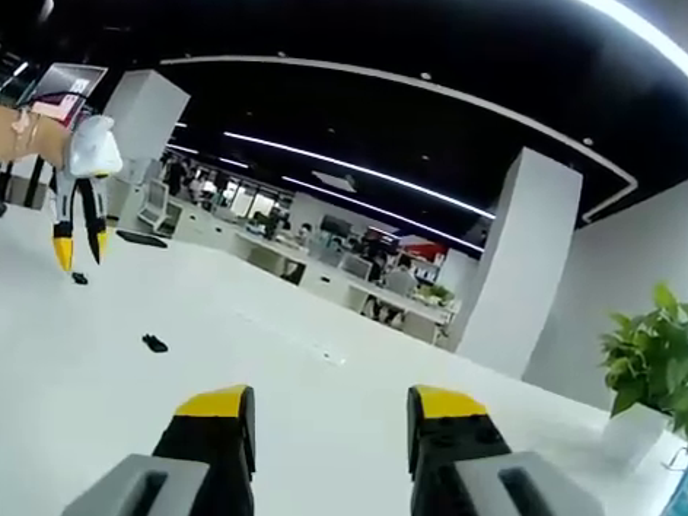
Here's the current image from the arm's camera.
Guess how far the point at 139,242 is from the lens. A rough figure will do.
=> 0.7m
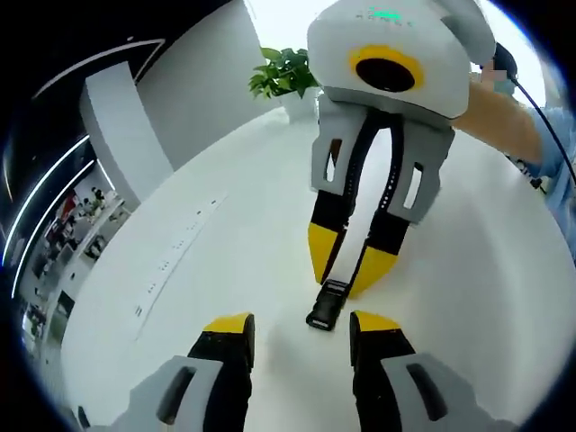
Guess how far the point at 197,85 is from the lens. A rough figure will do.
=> 1.7m
